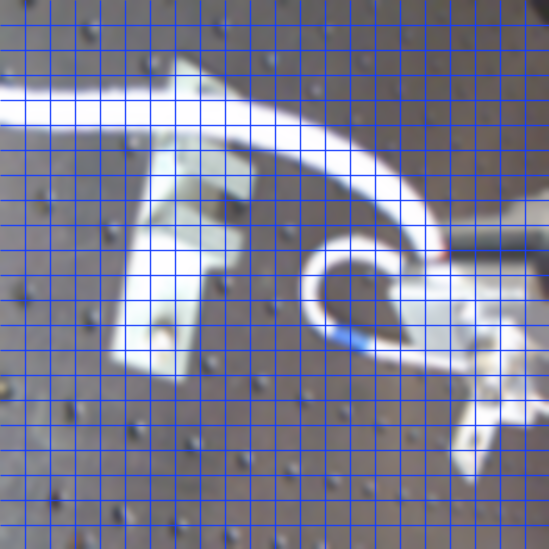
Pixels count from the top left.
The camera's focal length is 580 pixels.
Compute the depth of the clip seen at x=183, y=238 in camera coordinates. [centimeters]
19
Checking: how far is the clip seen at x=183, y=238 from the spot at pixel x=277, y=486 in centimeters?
10
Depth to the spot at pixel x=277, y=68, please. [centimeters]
24
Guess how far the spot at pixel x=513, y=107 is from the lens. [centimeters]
35
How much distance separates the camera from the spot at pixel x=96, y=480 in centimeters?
20
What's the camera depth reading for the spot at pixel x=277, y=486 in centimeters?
24
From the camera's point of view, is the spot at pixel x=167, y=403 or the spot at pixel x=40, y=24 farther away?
spot at pixel x=167, y=403
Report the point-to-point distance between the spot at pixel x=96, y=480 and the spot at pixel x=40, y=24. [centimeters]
12
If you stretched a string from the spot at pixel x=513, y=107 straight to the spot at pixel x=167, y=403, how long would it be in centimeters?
27
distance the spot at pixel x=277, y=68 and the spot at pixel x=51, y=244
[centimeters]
11
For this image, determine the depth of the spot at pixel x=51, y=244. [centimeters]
19
